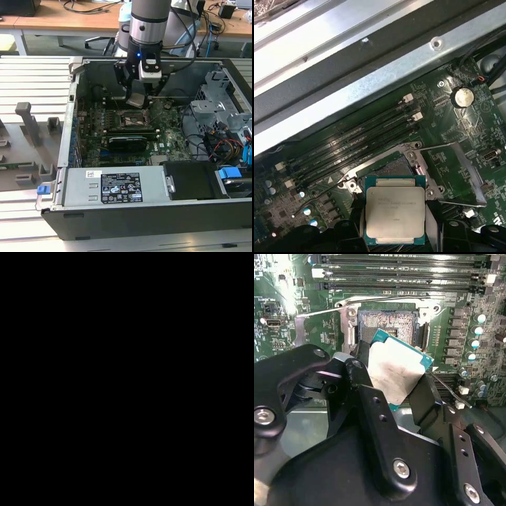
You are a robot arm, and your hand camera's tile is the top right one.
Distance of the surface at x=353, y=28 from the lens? 24.6 cm
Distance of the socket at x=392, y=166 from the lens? 22.6 cm
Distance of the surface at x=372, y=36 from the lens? 7.3 cm
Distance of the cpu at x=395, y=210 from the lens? 14.4 cm
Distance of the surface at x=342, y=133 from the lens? 22.7 cm
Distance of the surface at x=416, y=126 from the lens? 21.8 cm
